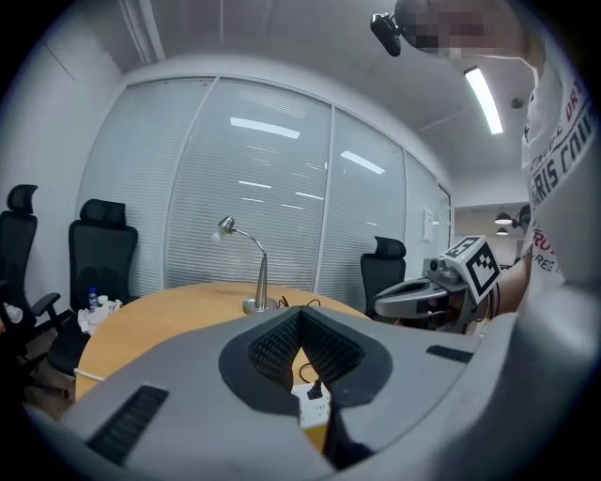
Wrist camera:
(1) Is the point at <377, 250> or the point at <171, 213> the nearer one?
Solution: The point at <171, 213>.
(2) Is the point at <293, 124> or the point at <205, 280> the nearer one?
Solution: The point at <205, 280>.
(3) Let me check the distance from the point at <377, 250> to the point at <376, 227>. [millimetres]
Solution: 352 mm.
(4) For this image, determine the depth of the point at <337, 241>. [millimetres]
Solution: 1107 mm.
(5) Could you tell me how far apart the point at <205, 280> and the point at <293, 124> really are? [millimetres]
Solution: 1325 mm.
